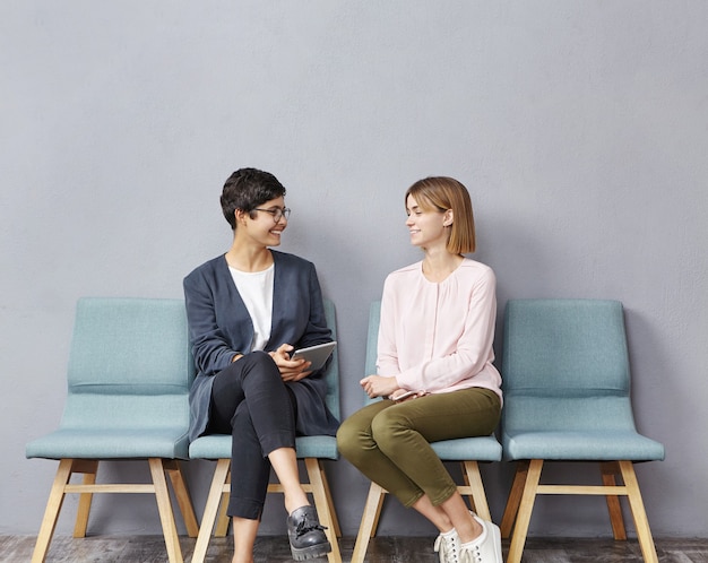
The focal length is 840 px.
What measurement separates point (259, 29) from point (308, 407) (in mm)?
1346

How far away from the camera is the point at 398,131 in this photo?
9.69 ft

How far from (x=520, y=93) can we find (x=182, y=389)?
1.55 metres

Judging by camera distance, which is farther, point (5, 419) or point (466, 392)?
point (5, 419)

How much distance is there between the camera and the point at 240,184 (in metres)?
2.73

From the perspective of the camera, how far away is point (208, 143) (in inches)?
117

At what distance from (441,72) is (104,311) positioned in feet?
4.67

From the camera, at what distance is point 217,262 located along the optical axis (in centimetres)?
280

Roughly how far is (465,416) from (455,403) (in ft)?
0.16

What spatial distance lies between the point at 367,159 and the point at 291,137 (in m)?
0.28

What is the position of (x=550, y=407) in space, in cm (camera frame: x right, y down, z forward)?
(65, 42, 280)

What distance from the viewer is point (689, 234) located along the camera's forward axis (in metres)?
2.95

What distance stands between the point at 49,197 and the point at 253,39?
91 cm

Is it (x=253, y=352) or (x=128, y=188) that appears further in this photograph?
(x=128, y=188)

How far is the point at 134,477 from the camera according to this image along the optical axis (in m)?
2.94

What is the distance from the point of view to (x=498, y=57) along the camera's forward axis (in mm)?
2959

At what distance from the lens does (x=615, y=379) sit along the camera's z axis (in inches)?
111

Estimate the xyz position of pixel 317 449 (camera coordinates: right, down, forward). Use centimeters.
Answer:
(-11, 49, 245)

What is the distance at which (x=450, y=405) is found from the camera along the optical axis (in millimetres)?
2416

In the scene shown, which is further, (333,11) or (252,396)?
(333,11)

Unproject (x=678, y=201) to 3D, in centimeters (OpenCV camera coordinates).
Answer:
(113, -28, 295)
